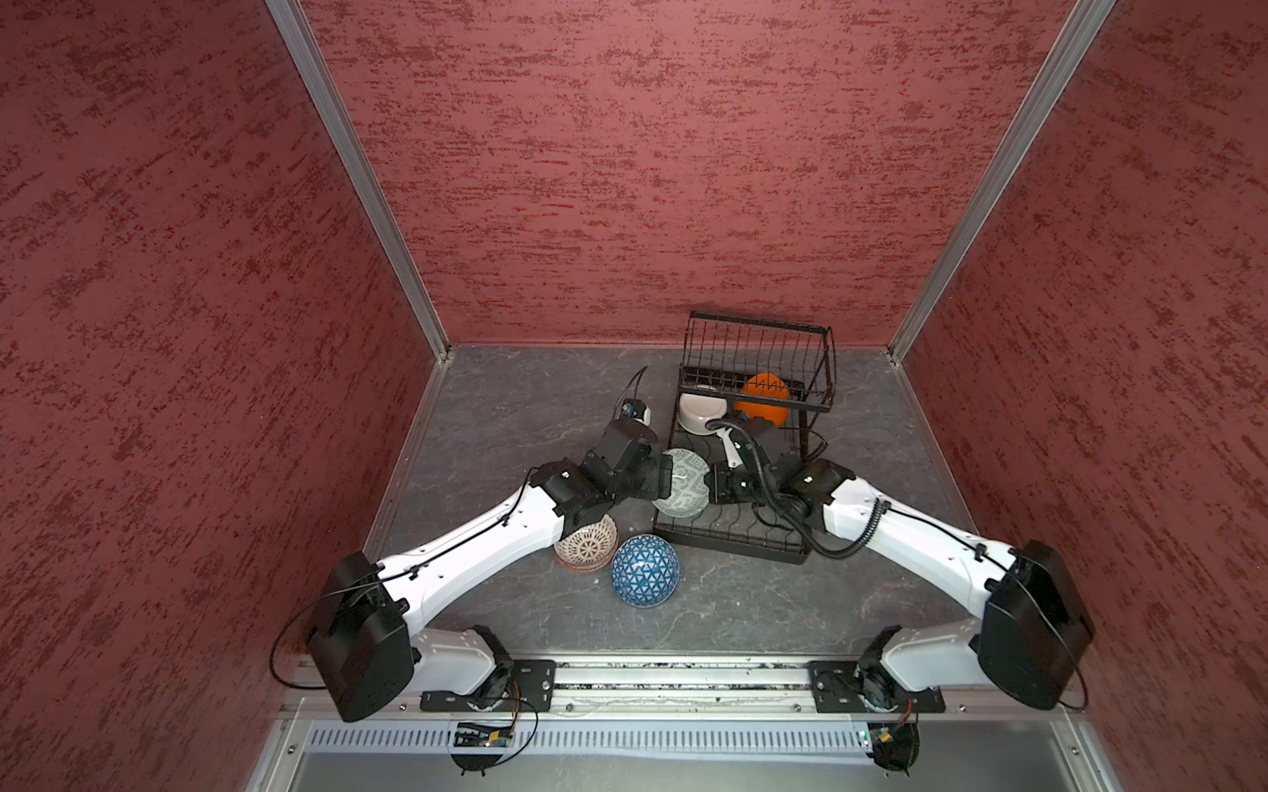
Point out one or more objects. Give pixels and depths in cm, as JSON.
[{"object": "red patterned bowl underneath", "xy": [574, 567], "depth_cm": 81.1}, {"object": "blue patterned ceramic bowl", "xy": [645, 569], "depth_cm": 84.6}]
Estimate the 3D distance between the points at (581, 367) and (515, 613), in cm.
58.7
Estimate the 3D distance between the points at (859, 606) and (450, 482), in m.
0.820
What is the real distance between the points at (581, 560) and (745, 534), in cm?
30.6
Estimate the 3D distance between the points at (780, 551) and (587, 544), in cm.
34.6
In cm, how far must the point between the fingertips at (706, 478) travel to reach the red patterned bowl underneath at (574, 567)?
27.1
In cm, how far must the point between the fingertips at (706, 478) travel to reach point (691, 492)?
4.1
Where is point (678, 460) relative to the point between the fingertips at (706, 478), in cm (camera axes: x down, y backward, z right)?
-3.0, -2.0, -4.8
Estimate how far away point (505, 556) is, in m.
0.500
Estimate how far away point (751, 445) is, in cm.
62.4
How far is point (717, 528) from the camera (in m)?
0.925
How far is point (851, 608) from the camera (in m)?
0.835
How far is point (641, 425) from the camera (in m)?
0.644
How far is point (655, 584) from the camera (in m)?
0.827
